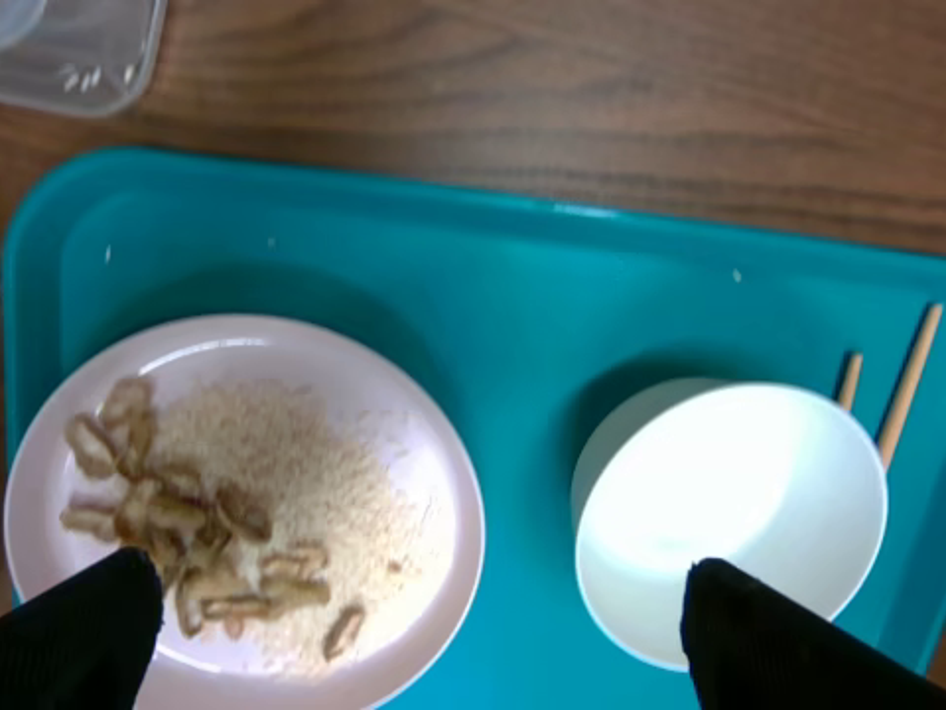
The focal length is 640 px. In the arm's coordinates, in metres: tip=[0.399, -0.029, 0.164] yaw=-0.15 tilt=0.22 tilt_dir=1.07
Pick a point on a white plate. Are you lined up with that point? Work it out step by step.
White plate: pixel (217, 348)
Where the gripper would land: (390, 337)
Offset right in the image ≈ -0.067 m
Offset up in the image ≈ -0.002 m
Image right, in the arm's axes = (cos(yaw), sin(yaw)) = (cos(-0.15), sin(-0.15)) = (0.989, -0.149)
Image up, in the arm's axes = (-sin(yaw), cos(yaw)) = (0.149, 0.989)
Move = offset right * image right + offset up * image up = -0.067 * (0.989, -0.149) + (-0.002) * (0.149, 0.989) = (-0.067, 0.008) m
Target = tip + move = (0.399, -0.029) + (-0.067, 0.008) = (0.332, -0.021) m
Distance to move = sqrt((-0.067)^2 + 0.008^2) = 0.067 m
Lined up (within 0.02 m)? 0.067 >= 0.02, so no
